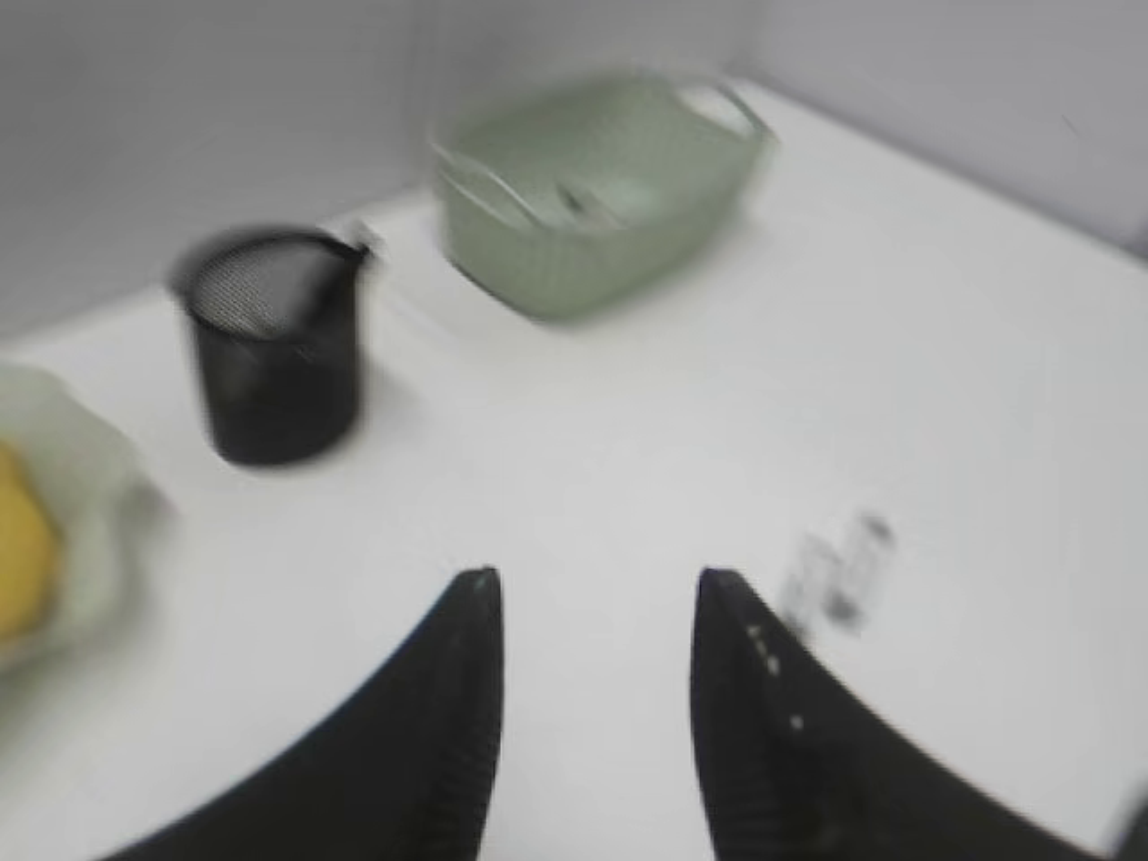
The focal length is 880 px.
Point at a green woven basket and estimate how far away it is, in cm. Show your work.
Location: (587, 187)
Opposite edges: (448, 245), (769, 130)
Apparent span = √((769 − 448)² + (245 − 130)²) = 341 px
Actual span ≈ 23.6 cm
Depth = focal length × actual span / apparent span = 880 × 23.6 / 341 = 60.9 cm
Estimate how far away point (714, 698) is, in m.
0.101
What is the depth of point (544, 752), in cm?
34.6
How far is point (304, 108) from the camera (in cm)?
54.9
